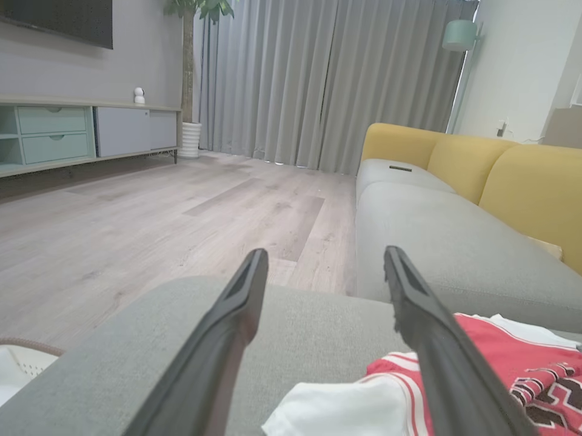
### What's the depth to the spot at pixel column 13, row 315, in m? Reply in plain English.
The depth is 0.84 m.

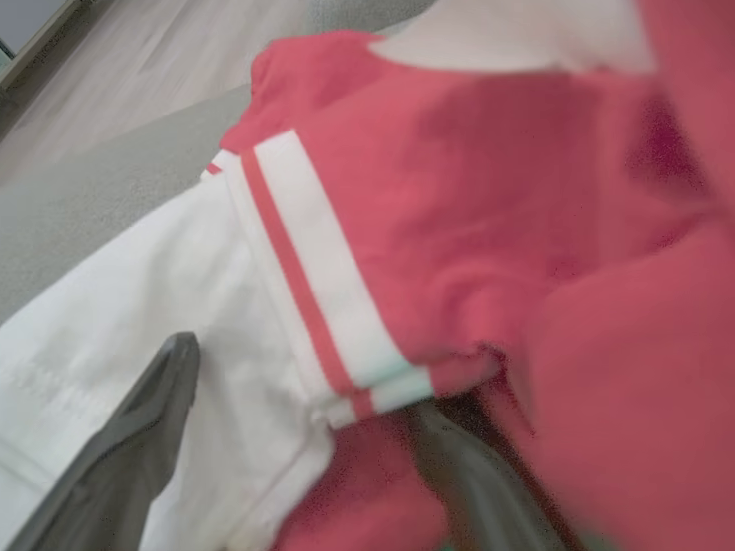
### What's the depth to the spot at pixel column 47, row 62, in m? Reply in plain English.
The depth is 2.33 m.

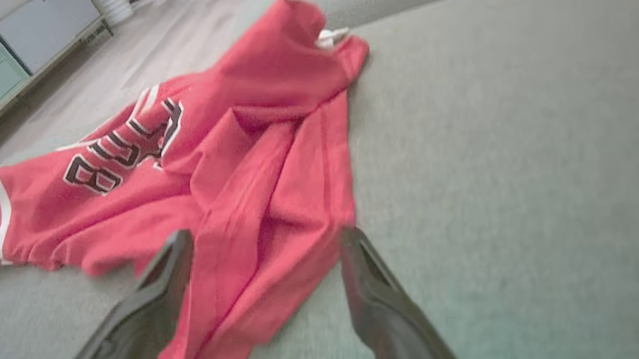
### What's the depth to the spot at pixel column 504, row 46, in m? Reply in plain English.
The depth is 0.26 m.

